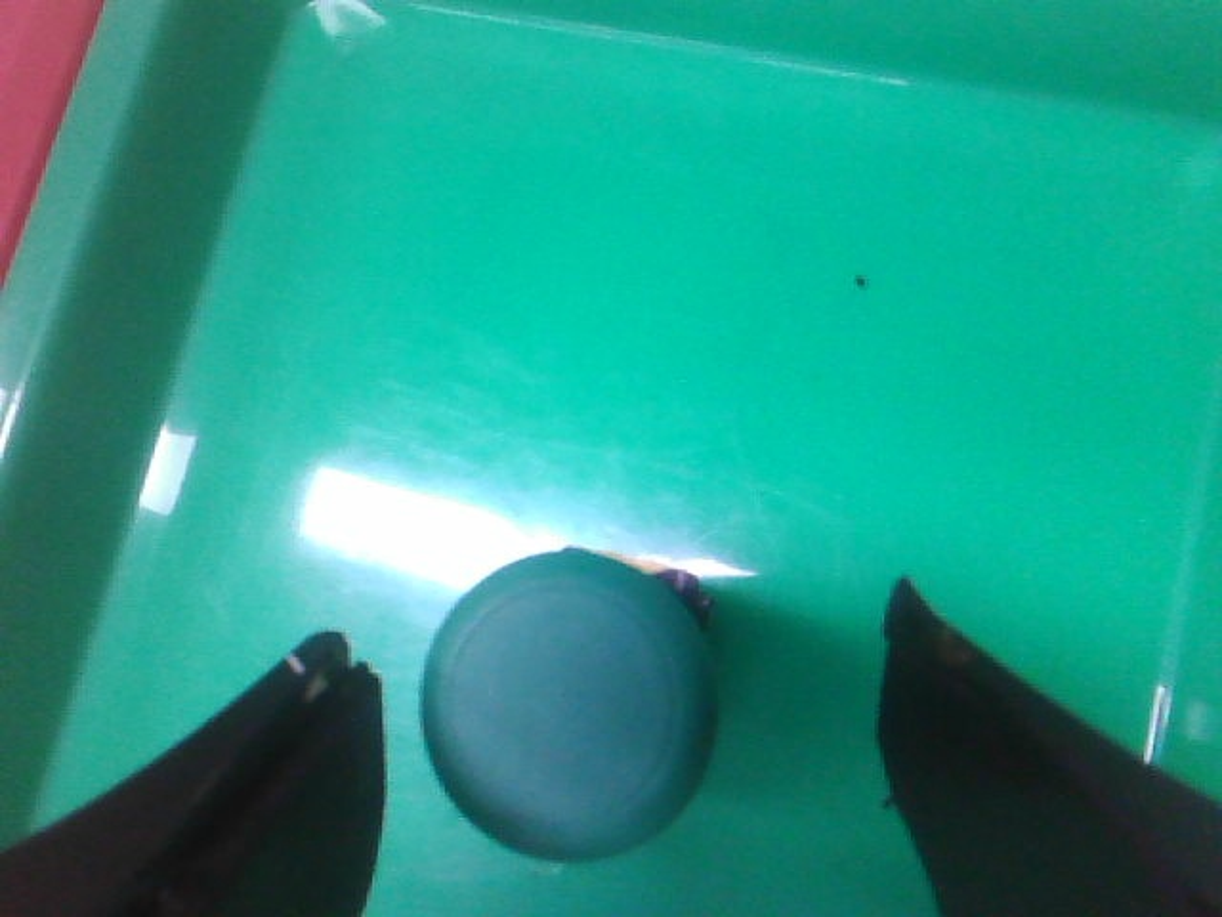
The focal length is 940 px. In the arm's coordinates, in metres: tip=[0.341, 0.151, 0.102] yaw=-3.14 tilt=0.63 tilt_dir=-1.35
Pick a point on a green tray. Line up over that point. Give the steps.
Green tray: at (812, 304)
Where the gripper would land: (630, 694)
Error right in the picture ≈ 0.031 m
Error up in the picture ≈ 0.079 m
Picture right, in the arm's axes = (cos(yaw), sin(yaw)) = (cos(-3.14), sin(-3.14)) = (-1.000, -0.002)
Picture up, in the arm's axes = (-sin(yaw), cos(yaw)) = (0.002, -1.000)
Move = error right × picture right + error up × picture up = 0.031 × (-1.000, -0.002) + 0.079 × (0.002, -1.000) = (-0.031, -0.079) m
Goal = tip + move = (0.341, 0.151) + (-0.031, -0.079) = (0.310, 0.072) m
Length of the move = √((-0.031)² + (-0.079)²) = 0.085 m
Already lined up (within 0.02 m)? 0.085 ≥ 0.02, so no
